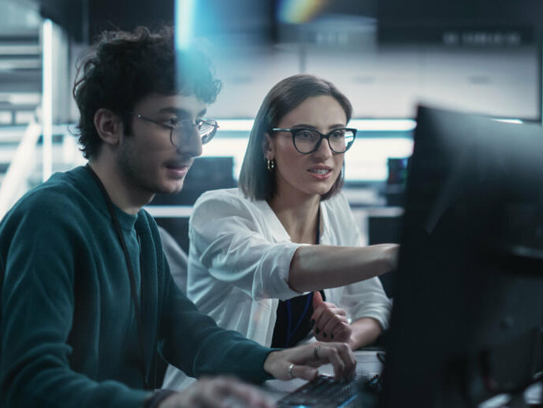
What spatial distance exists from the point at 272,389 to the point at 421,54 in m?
3.91

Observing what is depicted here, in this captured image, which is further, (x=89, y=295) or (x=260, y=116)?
(x=260, y=116)

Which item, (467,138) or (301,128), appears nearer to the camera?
(467,138)

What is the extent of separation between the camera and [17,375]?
2.83 ft

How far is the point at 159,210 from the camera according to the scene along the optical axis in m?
4.72

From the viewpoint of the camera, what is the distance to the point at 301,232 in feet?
6.03

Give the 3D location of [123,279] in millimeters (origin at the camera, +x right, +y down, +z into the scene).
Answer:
(-245, 126, 1134)

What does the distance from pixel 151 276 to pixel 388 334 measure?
73 cm

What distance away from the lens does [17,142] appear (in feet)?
14.6

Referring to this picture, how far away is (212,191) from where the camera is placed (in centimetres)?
171

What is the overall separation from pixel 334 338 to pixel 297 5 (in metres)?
3.57

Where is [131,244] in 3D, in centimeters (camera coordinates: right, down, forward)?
(-24, 7, 118)

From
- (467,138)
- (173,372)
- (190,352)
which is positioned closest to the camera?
(467,138)

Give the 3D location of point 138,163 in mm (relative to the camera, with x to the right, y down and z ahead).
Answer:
(-219, -68, 1124)

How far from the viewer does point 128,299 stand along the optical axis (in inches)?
45.4

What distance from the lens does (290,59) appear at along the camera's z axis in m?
4.76

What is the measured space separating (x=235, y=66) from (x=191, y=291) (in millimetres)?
3277

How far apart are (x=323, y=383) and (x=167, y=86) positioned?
0.57 meters

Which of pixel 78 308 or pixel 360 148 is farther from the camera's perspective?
pixel 360 148

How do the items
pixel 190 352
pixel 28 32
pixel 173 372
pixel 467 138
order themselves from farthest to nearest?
1. pixel 28 32
2. pixel 173 372
3. pixel 190 352
4. pixel 467 138

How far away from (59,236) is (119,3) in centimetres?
418

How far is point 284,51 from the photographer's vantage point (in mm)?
4751

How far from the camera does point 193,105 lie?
1164mm
